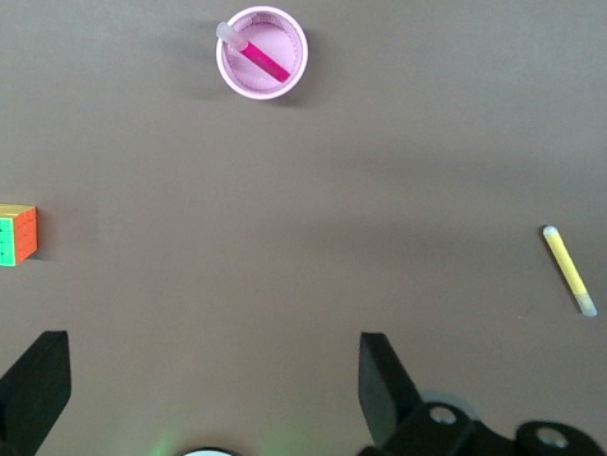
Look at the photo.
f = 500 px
the pink marker @ (225, 31) up/down offset (gripper frame): 6.8 inches up
the pink marker @ (225, 31) forward offset from the gripper tips along the gripper's axis: 12.7 inches
